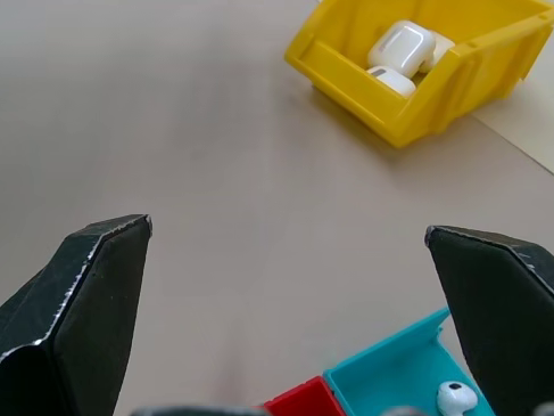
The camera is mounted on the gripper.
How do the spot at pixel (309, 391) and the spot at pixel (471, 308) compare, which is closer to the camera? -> the spot at pixel (471, 308)
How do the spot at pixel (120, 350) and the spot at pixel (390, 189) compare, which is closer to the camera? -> the spot at pixel (120, 350)
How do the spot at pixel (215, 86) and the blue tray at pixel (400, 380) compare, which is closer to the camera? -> the blue tray at pixel (400, 380)
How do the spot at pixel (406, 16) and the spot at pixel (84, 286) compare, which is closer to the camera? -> the spot at pixel (84, 286)
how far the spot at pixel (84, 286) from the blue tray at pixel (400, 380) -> 166 mm
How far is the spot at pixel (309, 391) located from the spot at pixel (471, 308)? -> 88 mm
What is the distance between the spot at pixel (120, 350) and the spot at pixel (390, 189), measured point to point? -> 245 mm
